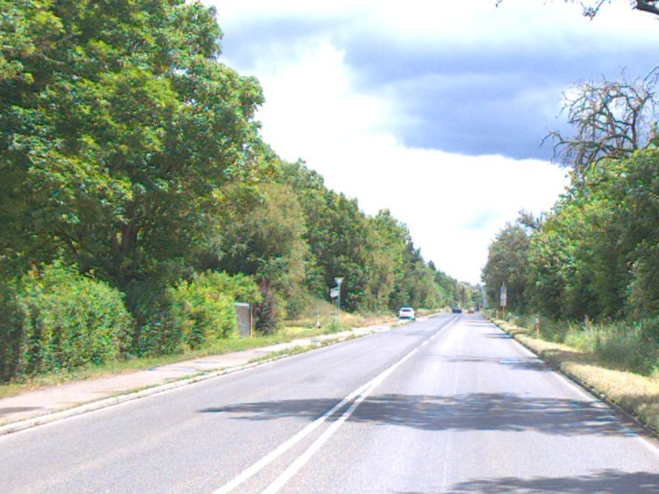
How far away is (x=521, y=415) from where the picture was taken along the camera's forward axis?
21.0m

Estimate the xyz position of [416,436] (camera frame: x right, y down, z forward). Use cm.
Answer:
(108, 225, 1780)

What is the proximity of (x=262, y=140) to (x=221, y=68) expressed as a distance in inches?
124

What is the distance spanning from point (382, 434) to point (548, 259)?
58.2m

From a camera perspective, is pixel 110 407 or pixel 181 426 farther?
pixel 110 407

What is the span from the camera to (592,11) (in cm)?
2409

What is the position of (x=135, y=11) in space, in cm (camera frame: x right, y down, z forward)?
(-471, -547, 3611)

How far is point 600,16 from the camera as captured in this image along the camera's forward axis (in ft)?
79.6

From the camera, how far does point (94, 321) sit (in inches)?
1513

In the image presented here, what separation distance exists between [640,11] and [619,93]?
1921cm

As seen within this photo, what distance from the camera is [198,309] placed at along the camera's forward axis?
52.2 m

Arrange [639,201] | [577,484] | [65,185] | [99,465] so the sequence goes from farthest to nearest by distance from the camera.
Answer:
[639,201]
[65,185]
[99,465]
[577,484]

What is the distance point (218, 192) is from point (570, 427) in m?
33.8

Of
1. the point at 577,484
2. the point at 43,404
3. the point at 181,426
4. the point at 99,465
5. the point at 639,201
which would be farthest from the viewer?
the point at 639,201

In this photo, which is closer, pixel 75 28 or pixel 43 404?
pixel 43 404

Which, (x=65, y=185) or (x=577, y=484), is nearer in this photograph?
(x=577, y=484)

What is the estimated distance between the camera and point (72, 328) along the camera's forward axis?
36656 millimetres

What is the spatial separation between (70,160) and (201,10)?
16.9 meters

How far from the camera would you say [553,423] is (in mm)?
19805

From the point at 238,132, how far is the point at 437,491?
1281 inches

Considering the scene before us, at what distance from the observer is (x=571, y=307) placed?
234 feet

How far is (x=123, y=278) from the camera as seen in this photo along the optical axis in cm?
4641

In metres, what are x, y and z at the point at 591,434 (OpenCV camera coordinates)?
(3.38, 2.31, 18.26)
